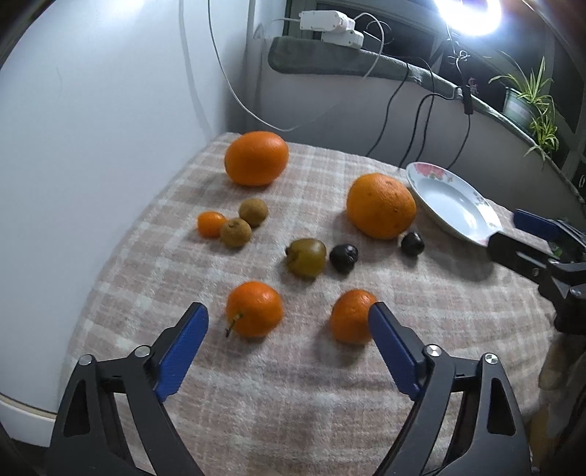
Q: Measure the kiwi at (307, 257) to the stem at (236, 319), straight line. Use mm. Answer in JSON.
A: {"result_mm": 71}
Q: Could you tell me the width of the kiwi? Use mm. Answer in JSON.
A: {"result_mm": 31}
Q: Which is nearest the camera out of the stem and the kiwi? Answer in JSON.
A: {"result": "stem"}
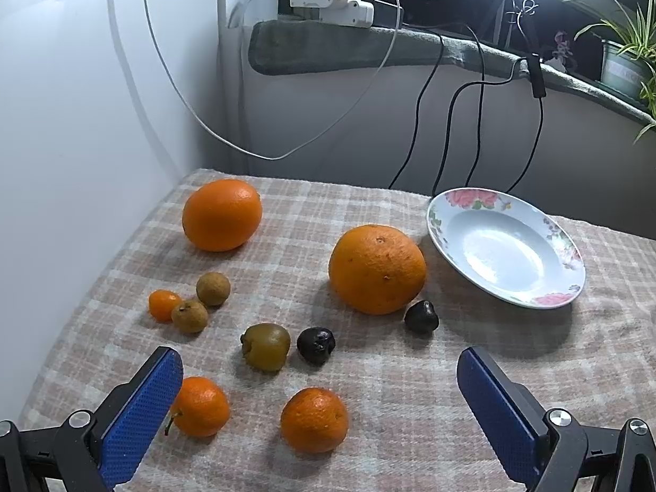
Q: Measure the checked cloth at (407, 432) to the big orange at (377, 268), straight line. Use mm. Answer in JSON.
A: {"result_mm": 113}
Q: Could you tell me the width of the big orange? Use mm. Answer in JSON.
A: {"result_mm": 72}
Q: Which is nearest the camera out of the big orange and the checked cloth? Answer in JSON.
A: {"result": "checked cloth"}
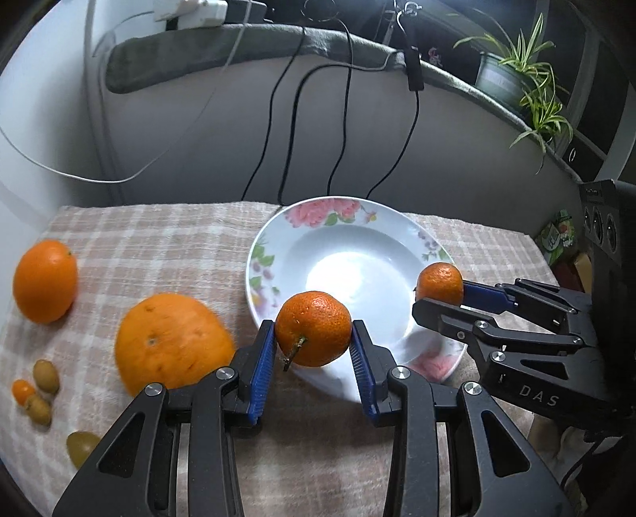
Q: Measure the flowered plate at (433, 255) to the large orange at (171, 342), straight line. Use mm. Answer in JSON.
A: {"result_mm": 216}
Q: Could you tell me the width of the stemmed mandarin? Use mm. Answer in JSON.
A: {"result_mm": 35}
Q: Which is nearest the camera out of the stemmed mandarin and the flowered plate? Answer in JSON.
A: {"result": "stemmed mandarin"}
